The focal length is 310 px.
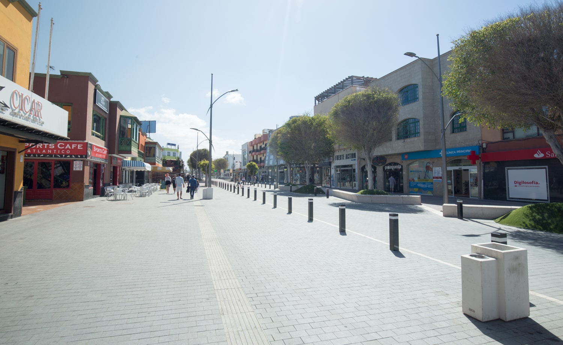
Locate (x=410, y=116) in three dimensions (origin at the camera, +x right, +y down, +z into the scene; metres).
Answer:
(11.02, -4.81, 26.20)

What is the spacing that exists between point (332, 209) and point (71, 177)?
1573 cm

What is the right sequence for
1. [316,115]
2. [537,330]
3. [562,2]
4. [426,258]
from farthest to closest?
[316,115]
[562,2]
[426,258]
[537,330]

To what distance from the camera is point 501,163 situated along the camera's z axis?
1975 cm

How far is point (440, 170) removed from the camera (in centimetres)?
2425

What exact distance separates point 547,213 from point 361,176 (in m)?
23.9

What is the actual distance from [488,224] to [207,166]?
63.4 metres

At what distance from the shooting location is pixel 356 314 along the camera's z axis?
367 centimetres

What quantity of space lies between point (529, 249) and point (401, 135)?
71.4 feet

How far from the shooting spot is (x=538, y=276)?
203 inches

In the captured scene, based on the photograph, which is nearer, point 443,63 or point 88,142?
point 88,142

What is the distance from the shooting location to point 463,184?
2373 centimetres

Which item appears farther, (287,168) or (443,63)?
(287,168)

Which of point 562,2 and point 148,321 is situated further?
point 562,2

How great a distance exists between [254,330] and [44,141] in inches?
483

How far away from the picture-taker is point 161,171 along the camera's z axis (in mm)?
54625

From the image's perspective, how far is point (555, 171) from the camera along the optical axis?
17.0 m

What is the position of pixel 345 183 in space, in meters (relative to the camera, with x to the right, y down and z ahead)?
(8.05, 1.39, 38.47)

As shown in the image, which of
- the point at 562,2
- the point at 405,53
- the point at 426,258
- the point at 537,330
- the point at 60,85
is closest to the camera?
the point at 537,330

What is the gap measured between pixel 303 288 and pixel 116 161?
2669 cm

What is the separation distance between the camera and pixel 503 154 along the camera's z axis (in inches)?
754

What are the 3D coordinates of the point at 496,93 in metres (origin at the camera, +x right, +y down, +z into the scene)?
(7.32, -2.69, 10.40)

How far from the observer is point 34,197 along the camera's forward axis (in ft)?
59.4
